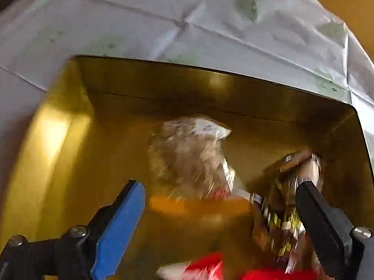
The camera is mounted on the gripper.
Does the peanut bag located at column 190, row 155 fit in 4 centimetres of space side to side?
no
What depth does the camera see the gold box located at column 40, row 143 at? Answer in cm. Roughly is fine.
Its depth is about 15 centimetres.
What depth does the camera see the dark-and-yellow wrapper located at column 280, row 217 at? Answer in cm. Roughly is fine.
About 15 centimetres from the camera.
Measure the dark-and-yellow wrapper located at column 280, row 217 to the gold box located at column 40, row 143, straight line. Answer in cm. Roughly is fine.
Close to 19 centimetres.
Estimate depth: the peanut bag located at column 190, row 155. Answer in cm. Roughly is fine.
17 centimetres or so.
